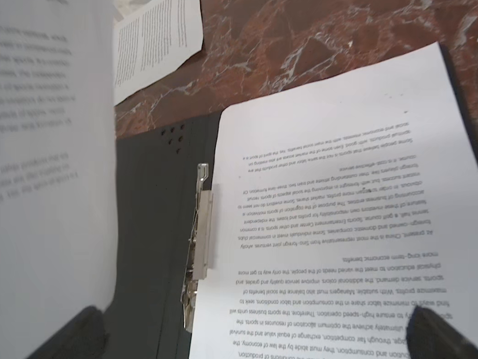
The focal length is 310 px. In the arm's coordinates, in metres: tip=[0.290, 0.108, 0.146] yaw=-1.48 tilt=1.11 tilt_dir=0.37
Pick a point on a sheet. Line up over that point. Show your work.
Sheet: at (356, 227)
Spot straight below the gripper: (353, 337)
Error right in the picture ≈ 0.014 m
Error up in the picture ≈ 0.064 m
Picture right, in the arm's axes = (cos(yaw), sin(yaw)) = (cos(-1.48), sin(-1.48)) = (0.091, -0.996)
Picture up, in the arm's axes = (-sin(yaw), cos(yaw)) = (0.996, 0.091)
Move = error right × picture right + error up × picture up = 0.014 × (0.091, -0.996) + 0.064 × (0.996, 0.091) = (0.065, -0.008) m
New position = tip + move = (0.290, 0.108) + (0.065, -0.008) = (0.355, 0.100) m
Distance to move = √(0.065² + (-0.008)²) = 0.065 m
Lined up already (within 0.02 m)? 0.065 ≥ 0.02, so no
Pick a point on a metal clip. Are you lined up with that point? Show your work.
Metal clip: at (198, 248)
Spot straight below the gripper: (353, 337)
Error right in the picture ≈ -0.125 m
Error up in the picture ≈ 0.069 m
Picture right, in the arm's axes = (cos(yaw), sin(yaw)) = (cos(-1.48), sin(-1.48)) = (0.091, -0.996)
Picture up, in the arm's axes = (-sin(yaw), cos(yaw)) = (0.996, 0.091)
Move = error right × picture right + error up × picture up = -0.125 × (0.091, -0.996) + 0.069 × (0.996, 0.091) = (0.057, 0.131) m
New position = tip + move = (0.290, 0.108) + (0.057, 0.131) = (0.347, 0.239) m
Distance to move = √(0.057² + 0.131²) = 0.143 m
Lined up (within 0.02 m)? 0.143 ≥ 0.02, so no
